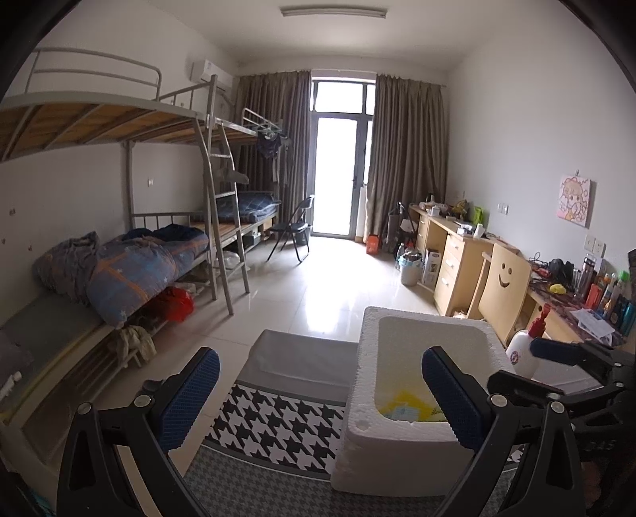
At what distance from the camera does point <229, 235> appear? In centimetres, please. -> It's about 201 centimeters away.
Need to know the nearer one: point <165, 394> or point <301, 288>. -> Point <165, 394>, it seems.
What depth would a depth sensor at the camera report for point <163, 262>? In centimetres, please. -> Around 108 centimeters.
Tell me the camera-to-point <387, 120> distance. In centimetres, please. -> Close to 300 centimeters.
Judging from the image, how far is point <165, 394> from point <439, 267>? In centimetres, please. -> That's roughly 267 centimeters.
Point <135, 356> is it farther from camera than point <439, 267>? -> No.
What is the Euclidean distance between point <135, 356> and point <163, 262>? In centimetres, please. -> ~65 centimeters
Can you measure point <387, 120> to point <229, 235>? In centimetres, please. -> About 283 centimeters, straight-line.
